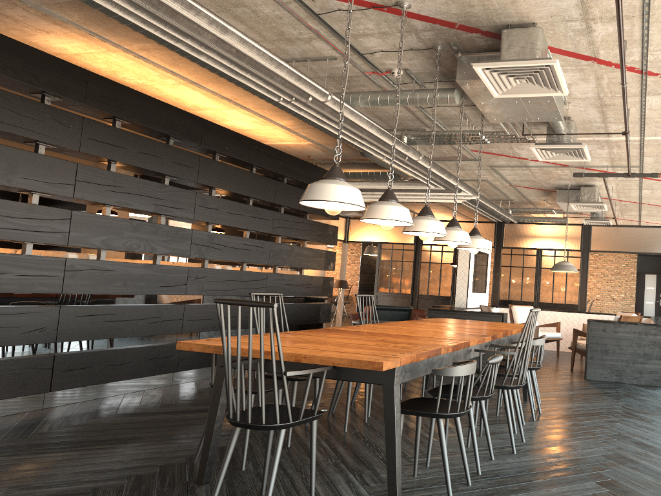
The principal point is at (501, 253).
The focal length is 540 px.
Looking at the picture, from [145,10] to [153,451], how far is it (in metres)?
2.77

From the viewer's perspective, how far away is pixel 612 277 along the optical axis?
53.3 feet

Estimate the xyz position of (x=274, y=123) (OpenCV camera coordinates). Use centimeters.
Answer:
(-289, -165, 683)

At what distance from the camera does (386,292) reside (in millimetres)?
13978

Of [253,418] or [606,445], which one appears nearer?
[253,418]

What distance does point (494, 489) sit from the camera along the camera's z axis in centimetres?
310

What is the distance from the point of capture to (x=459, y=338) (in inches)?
151

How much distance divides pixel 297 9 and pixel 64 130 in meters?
2.15

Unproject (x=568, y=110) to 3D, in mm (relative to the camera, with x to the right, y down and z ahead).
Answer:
(712, -1520, 5699)

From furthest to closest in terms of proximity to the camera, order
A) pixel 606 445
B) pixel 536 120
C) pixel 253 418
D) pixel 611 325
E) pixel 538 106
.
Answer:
pixel 611 325 → pixel 536 120 → pixel 538 106 → pixel 606 445 → pixel 253 418

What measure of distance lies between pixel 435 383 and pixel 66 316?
3588 millimetres

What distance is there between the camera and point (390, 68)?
4892mm

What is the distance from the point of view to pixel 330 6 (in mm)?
3854

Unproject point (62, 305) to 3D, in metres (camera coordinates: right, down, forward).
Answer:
(-3.52, 0.42, 4.32)

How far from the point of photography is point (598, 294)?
1631 cm

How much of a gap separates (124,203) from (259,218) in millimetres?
1759

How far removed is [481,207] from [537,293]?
141 inches

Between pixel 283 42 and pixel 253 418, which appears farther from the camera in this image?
pixel 283 42

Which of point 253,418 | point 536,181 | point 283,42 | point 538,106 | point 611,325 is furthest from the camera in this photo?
point 536,181

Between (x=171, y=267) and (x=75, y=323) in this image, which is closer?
(x=75, y=323)

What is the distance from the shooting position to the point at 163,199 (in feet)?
16.9

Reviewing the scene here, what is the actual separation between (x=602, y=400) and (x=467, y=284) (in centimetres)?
379

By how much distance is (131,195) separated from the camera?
4827 millimetres
